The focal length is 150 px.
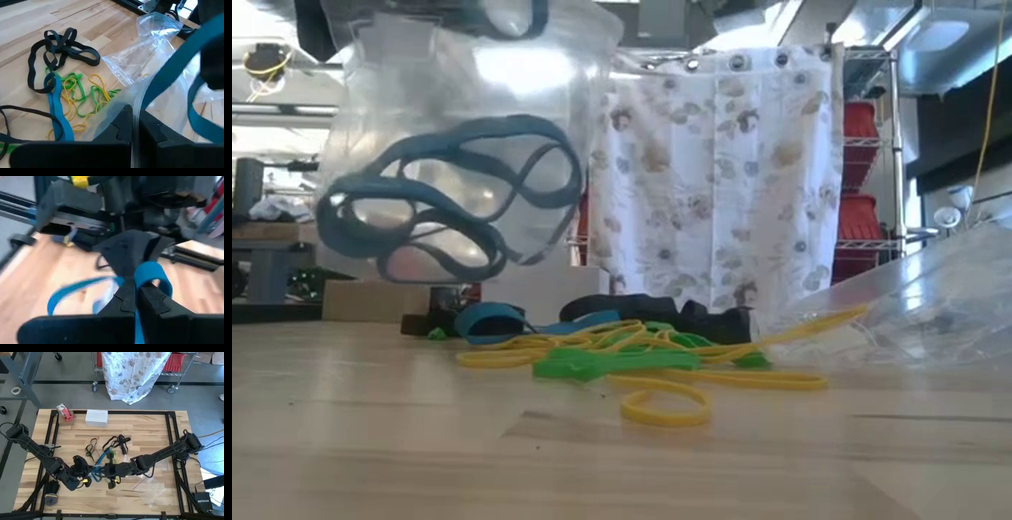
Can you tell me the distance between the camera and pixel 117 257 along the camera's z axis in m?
0.151

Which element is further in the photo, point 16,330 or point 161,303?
point 16,330

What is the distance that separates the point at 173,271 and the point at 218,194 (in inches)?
91.08

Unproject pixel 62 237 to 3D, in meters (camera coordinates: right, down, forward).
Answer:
(-0.136, -0.061, 0.427)

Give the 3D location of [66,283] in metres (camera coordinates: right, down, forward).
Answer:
(-0.104, 0.053, 0.356)

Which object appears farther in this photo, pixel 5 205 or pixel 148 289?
pixel 5 205

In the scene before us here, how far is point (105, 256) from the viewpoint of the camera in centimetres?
16.0

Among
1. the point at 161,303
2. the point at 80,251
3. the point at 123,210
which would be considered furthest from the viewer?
the point at 80,251

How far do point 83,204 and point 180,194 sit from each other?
0.076 m

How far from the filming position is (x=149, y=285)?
8.7cm

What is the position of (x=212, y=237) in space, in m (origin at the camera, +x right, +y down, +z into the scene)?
(1.762, -0.396, 2.537)

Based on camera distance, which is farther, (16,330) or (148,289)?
(16,330)

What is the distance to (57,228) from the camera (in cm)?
13.1

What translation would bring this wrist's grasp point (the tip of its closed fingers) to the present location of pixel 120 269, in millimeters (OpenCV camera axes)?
(-9, -9, 42)

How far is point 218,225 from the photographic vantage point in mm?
2449

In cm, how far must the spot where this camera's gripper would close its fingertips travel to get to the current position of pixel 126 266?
3.9

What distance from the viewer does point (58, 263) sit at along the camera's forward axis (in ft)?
1.278

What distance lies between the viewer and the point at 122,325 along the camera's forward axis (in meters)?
0.035

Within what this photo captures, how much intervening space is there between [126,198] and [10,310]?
29.0 cm

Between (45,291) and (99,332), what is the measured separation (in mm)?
328

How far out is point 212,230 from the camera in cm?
254.4

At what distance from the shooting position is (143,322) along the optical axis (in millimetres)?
79

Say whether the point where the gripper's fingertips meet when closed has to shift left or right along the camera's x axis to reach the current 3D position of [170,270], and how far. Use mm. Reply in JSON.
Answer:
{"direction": "right", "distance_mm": 173}

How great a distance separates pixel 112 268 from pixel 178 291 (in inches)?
13.48

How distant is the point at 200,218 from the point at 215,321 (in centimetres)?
291.0

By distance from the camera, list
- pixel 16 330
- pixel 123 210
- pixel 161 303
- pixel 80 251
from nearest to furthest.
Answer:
1. pixel 161 303
2. pixel 123 210
3. pixel 16 330
4. pixel 80 251

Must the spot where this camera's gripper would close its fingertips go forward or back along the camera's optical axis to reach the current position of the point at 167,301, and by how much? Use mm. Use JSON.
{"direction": "back", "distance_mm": 41}
